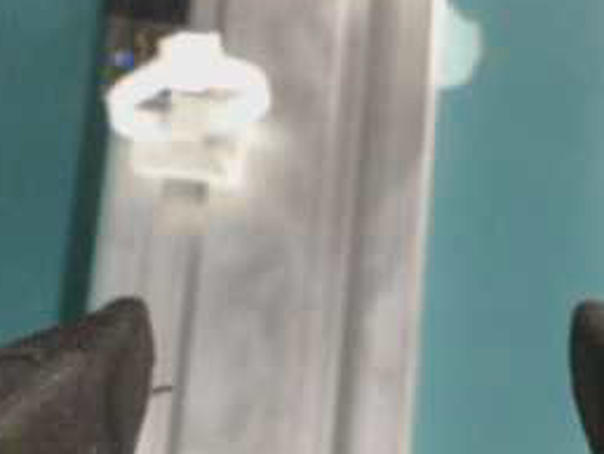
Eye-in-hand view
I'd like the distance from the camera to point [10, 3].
The distance from the camera to point [10, 3] is 0.312 m.

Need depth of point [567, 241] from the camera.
The distance from the camera to point [567, 241] is 0.303 m.

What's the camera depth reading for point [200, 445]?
Point [200, 445] appears at a camera distance of 0.277 m.

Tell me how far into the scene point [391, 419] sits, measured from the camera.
Point [391, 419] is at a depth of 0.277 m.

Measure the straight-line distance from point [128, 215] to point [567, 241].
Taking depth into account, point [128, 215] and point [567, 241] are 0.089 m apart.

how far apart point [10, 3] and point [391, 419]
Between point [10, 3] and point [391, 419], the distance is 0.117 m.

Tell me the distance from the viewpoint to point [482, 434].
The estimated depth of point [482, 434] from the camera is 0.293 m.

